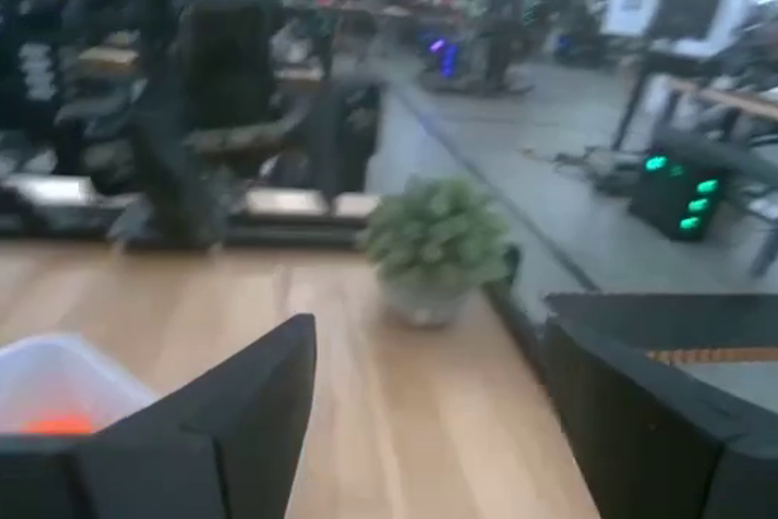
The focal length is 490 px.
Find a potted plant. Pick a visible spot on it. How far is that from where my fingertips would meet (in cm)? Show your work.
Where the fingertips would meet: at (425, 349), depth ≈ 10.9 cm
Potted plant: at (434, 230), depth ≈ 44.2 cm
Forward = object depth − fingertip depth = 44.2 − 10.9 = 33.3 cm
Right of the fingertips ≈ 4.1 cm
Down from the fingertips ≈ -5.1 cm
Total distance = √(forward² + right² + down²) = √(33.3² + 4.1² + (-5.1)²) = 33.9 cm
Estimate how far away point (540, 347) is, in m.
0.473
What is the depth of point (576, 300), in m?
2.300
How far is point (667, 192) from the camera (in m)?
3.228
